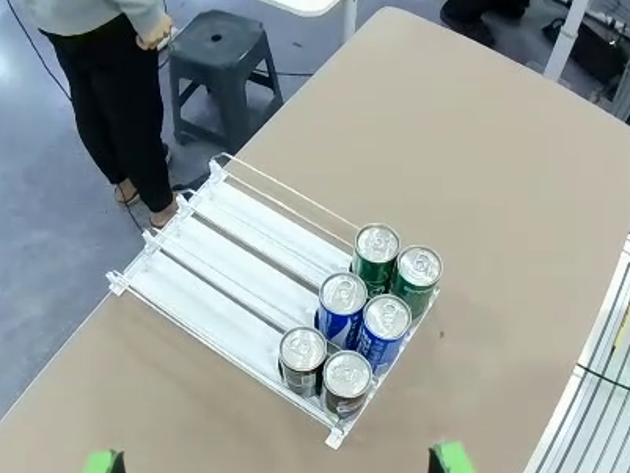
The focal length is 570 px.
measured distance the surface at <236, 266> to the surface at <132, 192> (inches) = 45
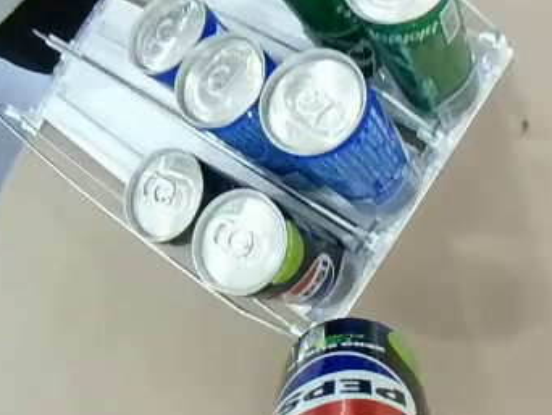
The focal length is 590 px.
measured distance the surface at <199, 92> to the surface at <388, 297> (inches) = 7
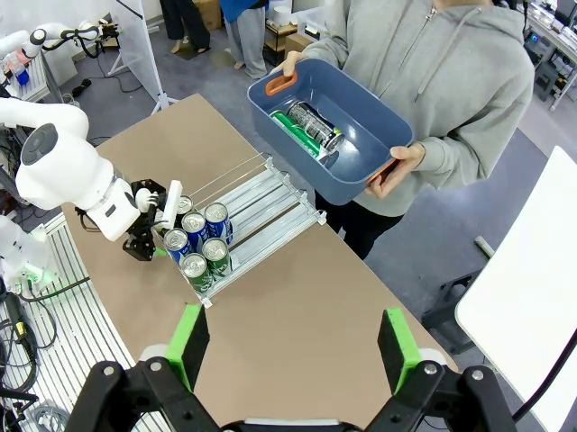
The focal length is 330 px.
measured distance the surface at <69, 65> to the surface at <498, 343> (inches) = 140
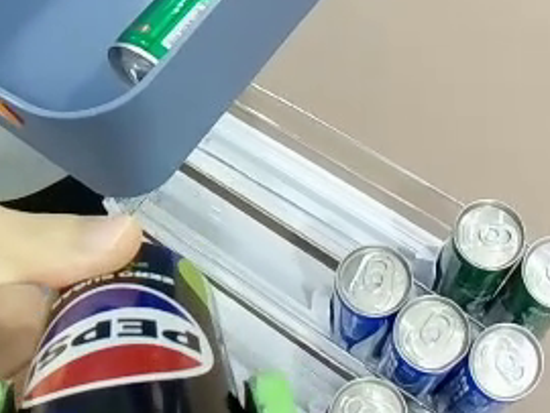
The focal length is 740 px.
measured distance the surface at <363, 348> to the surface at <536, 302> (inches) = 6
